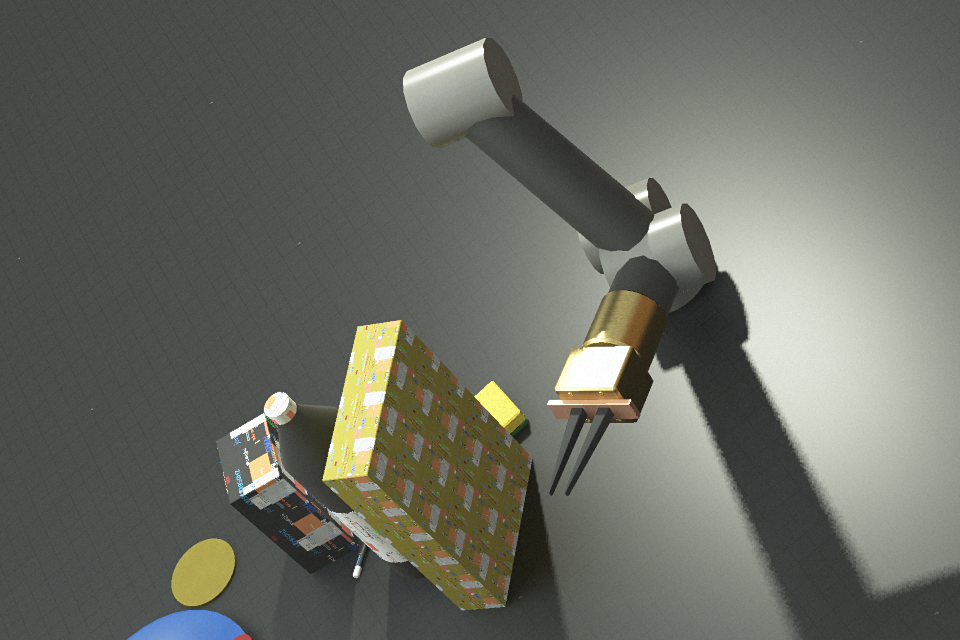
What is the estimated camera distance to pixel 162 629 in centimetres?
300.1

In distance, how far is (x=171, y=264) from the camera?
3.373 meters

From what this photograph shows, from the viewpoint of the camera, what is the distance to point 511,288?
9.996 feet

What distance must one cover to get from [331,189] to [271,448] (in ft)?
1.784

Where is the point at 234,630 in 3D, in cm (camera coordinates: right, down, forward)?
(-28.0, 35.4, 294.1)

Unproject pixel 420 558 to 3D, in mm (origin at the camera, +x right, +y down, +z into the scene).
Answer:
(-63, 252, 2726)

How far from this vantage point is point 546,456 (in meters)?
2.880

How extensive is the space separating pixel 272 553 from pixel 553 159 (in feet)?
2.404

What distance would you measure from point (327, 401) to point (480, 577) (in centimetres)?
42.6

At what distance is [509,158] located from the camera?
98.56 inches

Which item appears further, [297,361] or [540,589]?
[297,361]

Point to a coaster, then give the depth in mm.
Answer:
[204,573], 3036 mm

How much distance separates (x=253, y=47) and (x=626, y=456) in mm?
1000

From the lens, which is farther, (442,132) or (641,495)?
(641,495)

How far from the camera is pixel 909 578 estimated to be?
2.562 meters

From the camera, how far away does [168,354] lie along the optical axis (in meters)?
3.281

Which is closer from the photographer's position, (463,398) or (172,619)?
(463,398)

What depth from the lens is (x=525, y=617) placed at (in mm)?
2772
